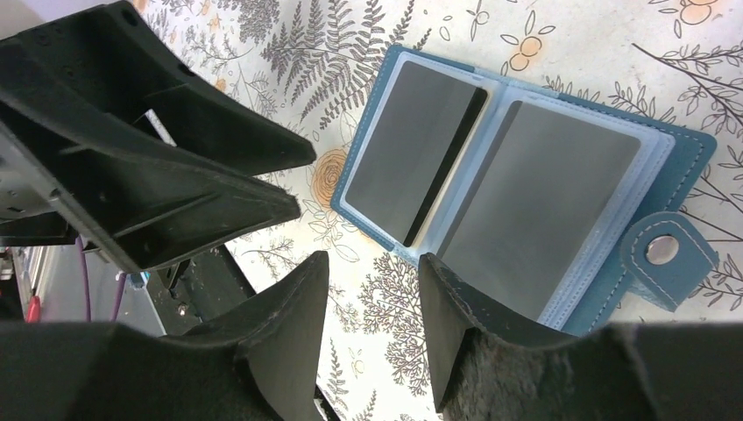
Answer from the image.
Could the gripper sweep through the whole left half of the photo and hit the part of the blue card holder near x=583, y=300?
=> no
Would the dark grey card near x=558, y=160 get closer to the centre if the camera's view shifted right?
=> yes
